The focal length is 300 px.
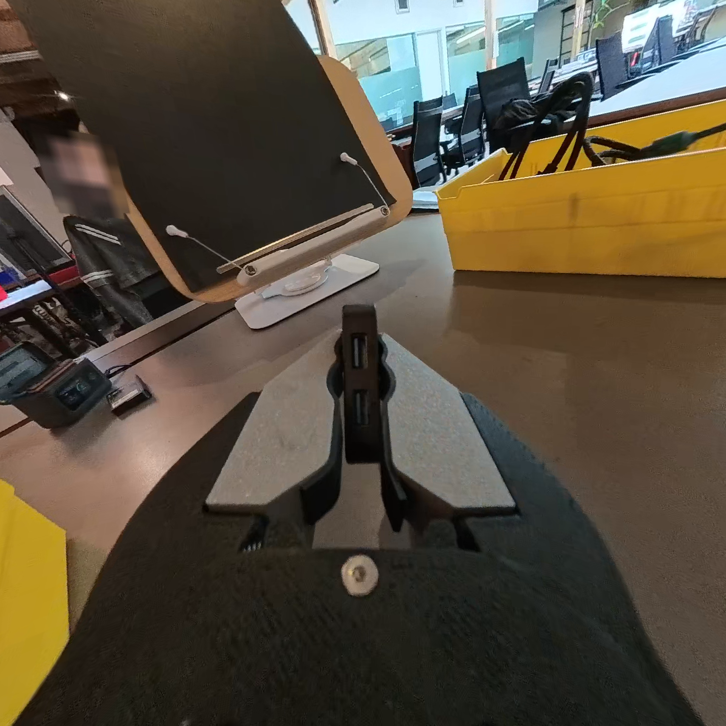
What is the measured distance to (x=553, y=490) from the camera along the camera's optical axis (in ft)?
0.220

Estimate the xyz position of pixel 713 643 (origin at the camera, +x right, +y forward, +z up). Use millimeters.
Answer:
(129, 112, -103)

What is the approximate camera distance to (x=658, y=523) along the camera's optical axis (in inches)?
5.63

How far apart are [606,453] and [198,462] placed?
20.8 centimetres

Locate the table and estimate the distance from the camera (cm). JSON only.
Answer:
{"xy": [570, 377], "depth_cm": 22.5}

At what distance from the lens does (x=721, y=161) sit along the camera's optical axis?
21.2 cm

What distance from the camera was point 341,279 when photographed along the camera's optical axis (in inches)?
19.54

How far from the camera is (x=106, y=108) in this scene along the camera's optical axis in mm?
317

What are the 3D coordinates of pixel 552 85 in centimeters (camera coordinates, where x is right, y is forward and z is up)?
(243.8, 391.5, 357.0)

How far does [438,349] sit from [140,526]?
263 millimetres

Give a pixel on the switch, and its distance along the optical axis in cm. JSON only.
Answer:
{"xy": [358, 387], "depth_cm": 10.8}

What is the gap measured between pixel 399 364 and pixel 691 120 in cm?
49.1

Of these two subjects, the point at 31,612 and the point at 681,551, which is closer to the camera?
the point at 681,551

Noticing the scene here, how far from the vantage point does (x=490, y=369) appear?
9.90 inches

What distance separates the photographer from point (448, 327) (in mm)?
316

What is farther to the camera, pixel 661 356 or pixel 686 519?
pixel 661 356

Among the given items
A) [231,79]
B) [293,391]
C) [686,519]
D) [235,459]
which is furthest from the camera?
[231,79]

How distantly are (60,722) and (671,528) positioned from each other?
0.688ft

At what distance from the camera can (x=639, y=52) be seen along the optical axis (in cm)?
359.0
